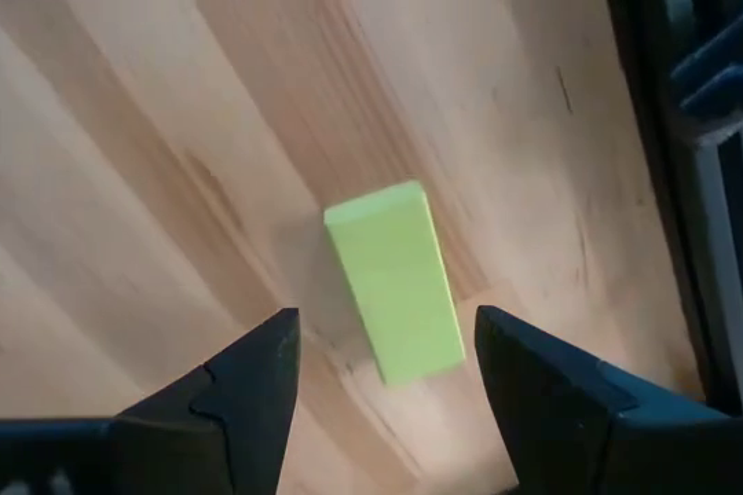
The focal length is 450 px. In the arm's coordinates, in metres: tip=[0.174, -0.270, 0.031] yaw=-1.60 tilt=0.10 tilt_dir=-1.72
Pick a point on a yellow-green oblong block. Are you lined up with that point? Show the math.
Yellow-green oblong block: at (394, 281)
Spot straight below the gripper: (376, 277)
Error right in the image ≈ 0.005 m
Error up in the image ≈ -0.002 m
Image right, in the arm's axes = (cos(yaw), sin(yaw)) = (cos(-1.60), sin(-1.60)) = (-0.029, -1.000)
Image up, in the arm's axes = (-sin(yaw), cos(yaw)) = (1.000, -0.029)
Move = error right · image right + error up · image up = 0.005 · (-0.029, -1.000) + (-0.002) · (1.000, -0.029) = (-0.002, -0.005) m
New position = tip + move = (0.174, -0.270) + (-0.002, -0.005) = (0.172, -0.275) m
Length of the move = √((-0.002)² + (-0.005)²) = 0.005 m
Lined up (within 0.02 m)? 0.005 < 0.02, so yes
